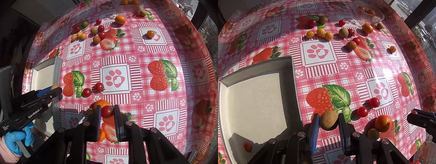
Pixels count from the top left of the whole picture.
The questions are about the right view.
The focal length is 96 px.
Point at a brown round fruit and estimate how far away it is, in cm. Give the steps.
Location: (329, 120)
Edges: (328, 110), (328, 131)
Size in pixels = 131 − 110 = 21 px
True size ≈ 2.5 cm
Distance from the camera = focal length × true size ÷ size in pixels = 96 × 2.5 ÷ 21 = 11.4 cm
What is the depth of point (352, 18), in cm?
26.3
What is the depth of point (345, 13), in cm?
26.6
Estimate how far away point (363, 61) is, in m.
0.221
